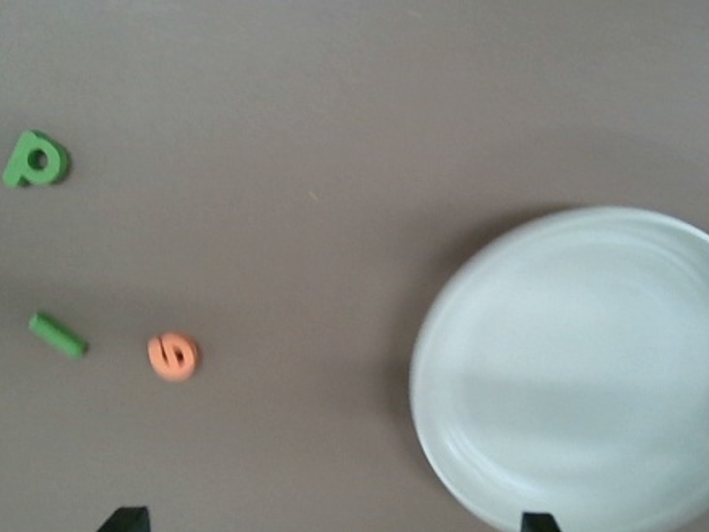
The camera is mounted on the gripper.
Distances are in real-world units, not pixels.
Between the spot at (500, 104) and the spot at (93, 261), how far is it? 23.5 centimetres.
From where this photo was taken, how far away is the spot at (93, 261)? 35.4 centimetres.
I need to know: is the spot at (161, 367) nearer the camera than the spot at (557, 54) is? No.
Distance of the spot at (166, 433) from the lens? 37.8 centimetres.
distance from camera to the spot at (614, 119)? 31.7 centimetres.
Estimate depth: the spot at (500, 104). 31.9 centimetres.
